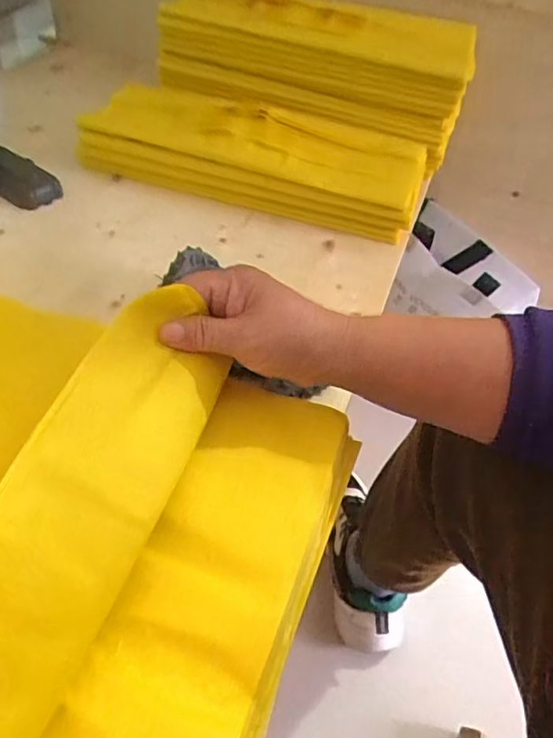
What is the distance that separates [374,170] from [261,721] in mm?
513

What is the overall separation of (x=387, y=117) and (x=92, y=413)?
0.558 meters

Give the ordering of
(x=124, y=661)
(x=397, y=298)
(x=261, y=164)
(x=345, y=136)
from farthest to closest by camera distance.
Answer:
(x=397, y=298), (x=345, y=136), (x=261, y=164), (x=124, y=661)

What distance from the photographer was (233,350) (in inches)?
12.69

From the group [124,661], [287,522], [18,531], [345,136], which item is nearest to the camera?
[18,531]

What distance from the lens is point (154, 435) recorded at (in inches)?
11.65

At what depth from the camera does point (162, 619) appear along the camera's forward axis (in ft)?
0.861

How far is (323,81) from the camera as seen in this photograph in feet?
2.208

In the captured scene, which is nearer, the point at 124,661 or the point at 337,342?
the point at 124,661

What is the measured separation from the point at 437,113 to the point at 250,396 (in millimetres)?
499

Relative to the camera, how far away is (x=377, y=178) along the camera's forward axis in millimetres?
572

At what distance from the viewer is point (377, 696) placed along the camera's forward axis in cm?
66.8

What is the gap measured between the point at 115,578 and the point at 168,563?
0.042 m

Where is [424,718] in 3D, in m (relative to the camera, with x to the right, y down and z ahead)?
(0.180, 0.426, 0.657)

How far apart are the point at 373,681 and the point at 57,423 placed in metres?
0.602

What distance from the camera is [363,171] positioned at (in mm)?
571

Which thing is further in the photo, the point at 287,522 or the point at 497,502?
the point at 497,502

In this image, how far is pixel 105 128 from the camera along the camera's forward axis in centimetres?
59.7

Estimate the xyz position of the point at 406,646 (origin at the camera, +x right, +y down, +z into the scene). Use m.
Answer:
(0.163, 0.350, 0.680)

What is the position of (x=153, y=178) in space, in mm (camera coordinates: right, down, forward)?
(-140, -215, 613)

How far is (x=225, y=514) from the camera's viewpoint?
0.303m

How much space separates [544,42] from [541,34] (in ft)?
0.044

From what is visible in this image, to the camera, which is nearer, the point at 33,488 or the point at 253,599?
the point at 33,488
